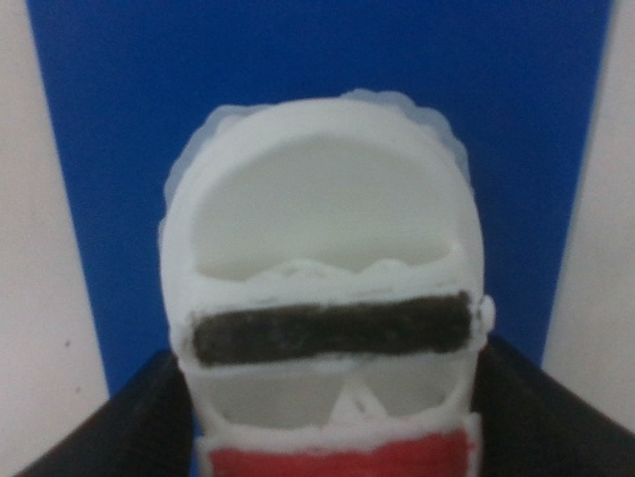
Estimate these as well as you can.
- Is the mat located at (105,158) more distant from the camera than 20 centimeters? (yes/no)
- No
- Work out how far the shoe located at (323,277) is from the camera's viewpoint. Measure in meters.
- The camera is 0.093 meters from the shoe located at (323,277).
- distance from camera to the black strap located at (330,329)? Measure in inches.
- Somewhere near 3.6 inches.
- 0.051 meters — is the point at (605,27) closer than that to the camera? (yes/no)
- No
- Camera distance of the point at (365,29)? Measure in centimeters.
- Roughly 10.3 centimeters from the viewpoint.
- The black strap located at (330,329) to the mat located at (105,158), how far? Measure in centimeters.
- ~5.7 centimeters
